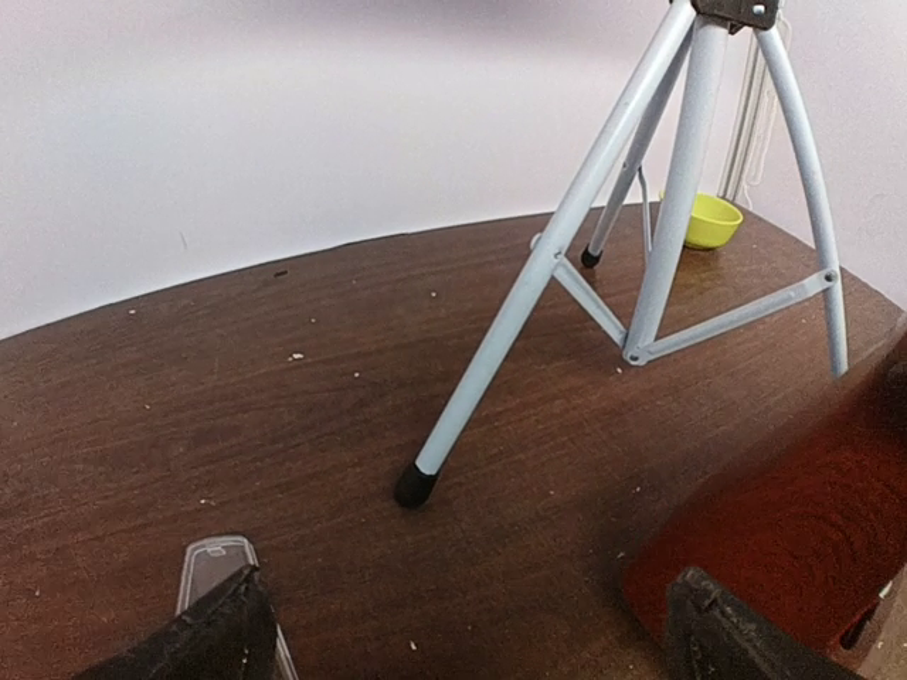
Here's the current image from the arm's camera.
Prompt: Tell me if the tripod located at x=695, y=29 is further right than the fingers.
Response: yes

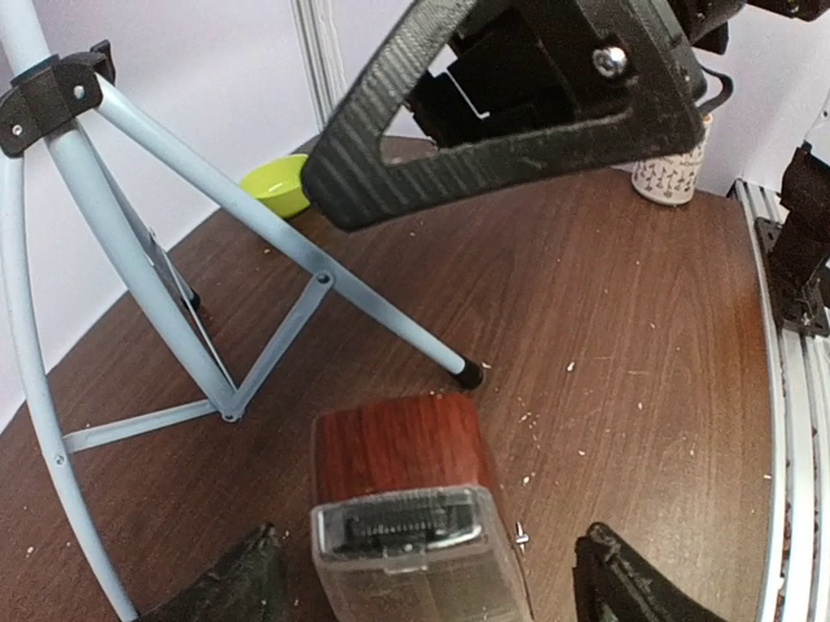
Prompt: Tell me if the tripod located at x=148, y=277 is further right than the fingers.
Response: no

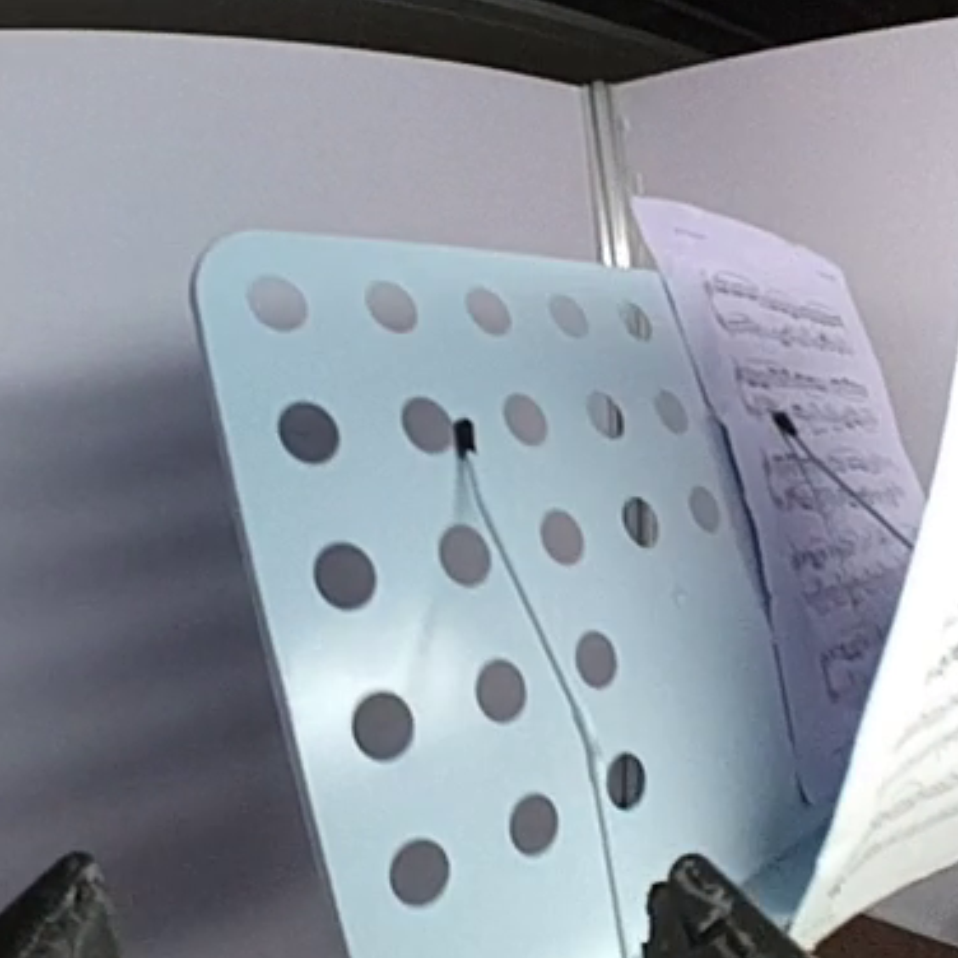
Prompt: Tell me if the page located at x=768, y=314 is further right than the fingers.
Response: yes

